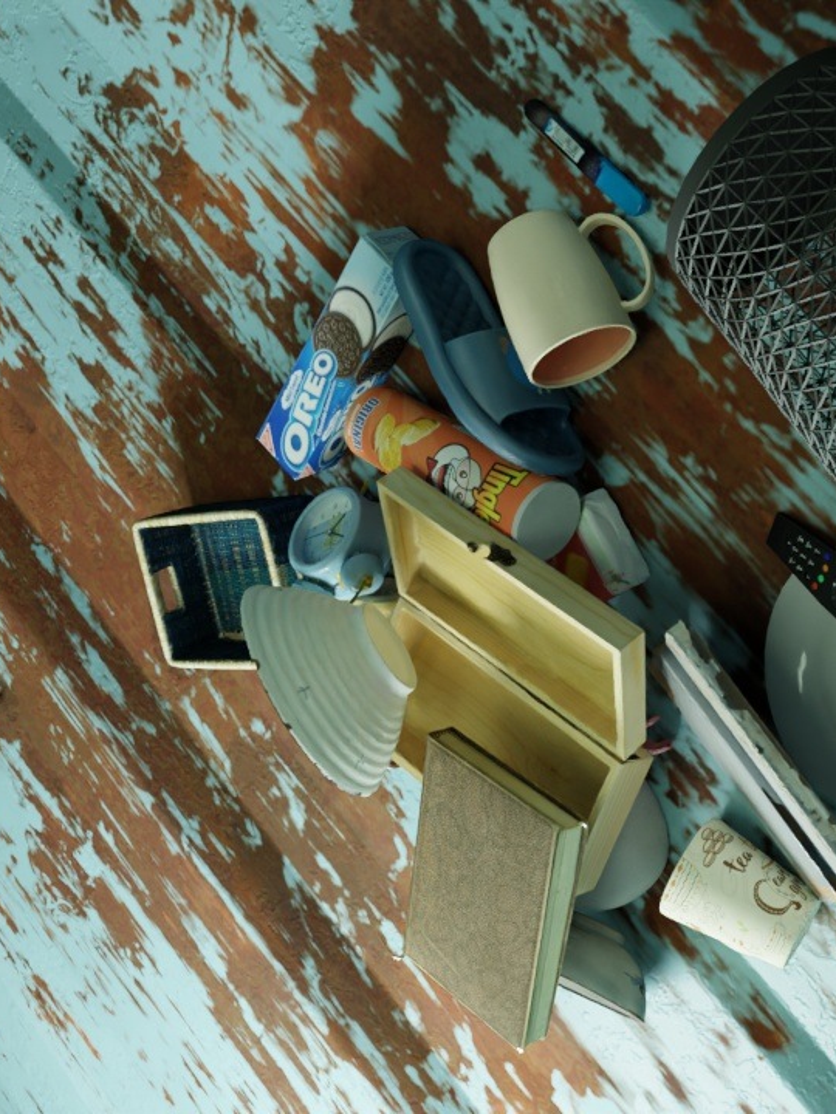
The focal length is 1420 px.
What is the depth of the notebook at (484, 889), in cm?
107.2
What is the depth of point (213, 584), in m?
1.255
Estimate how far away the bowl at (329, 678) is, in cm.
104.5
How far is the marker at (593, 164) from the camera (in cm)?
98.4
